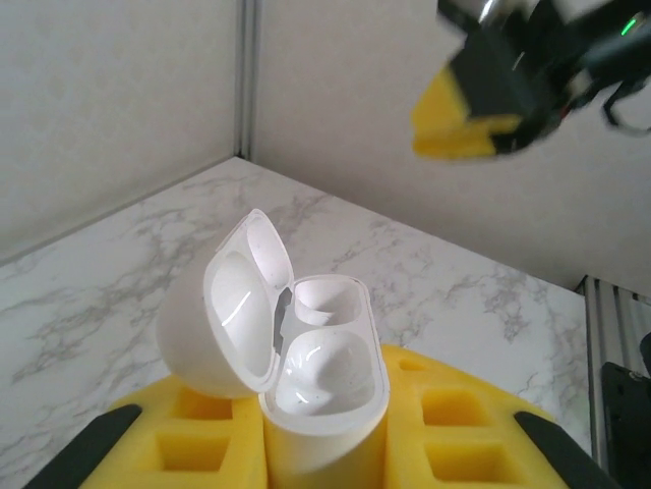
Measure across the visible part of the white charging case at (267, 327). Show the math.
Actual size ≈ 4.2 cm
Edge pixels: (200, 253), (366, 436)
Apparent size = √((366 - 200)² + (436 - 253)²) = 247 px
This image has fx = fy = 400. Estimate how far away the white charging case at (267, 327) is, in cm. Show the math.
Distance = focal length · actual size / apparent size = 400 · 4.2 / 247 = 6.8 cm
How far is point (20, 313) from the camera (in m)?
0.451
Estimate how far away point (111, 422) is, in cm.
6.1
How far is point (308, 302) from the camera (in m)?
0.093
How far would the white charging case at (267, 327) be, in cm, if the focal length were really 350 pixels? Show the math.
Distance = focal length · actual size / apparent size = 350 · 4.2 / 247 = 6.0 cm
